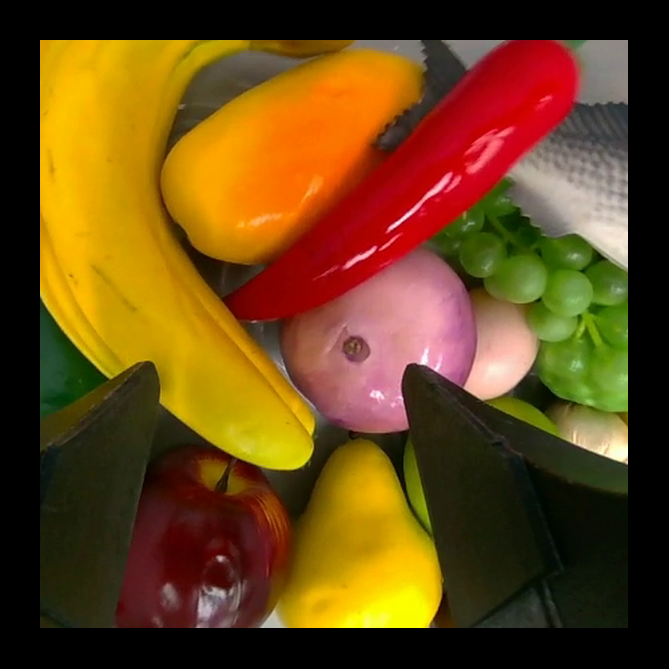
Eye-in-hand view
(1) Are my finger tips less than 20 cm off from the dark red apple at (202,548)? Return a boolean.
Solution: true
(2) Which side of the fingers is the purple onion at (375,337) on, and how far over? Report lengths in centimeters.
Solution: 3.3 cm right
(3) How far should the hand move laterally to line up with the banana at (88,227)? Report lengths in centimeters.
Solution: 5.5 cm left
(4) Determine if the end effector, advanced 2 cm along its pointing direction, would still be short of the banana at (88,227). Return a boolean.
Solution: true
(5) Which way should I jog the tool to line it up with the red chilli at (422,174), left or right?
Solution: right
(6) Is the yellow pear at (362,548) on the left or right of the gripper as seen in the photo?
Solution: right
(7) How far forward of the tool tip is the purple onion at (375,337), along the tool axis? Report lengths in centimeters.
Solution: around 3.5 cm
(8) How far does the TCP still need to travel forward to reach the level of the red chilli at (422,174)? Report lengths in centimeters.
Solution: around 5.7 cm
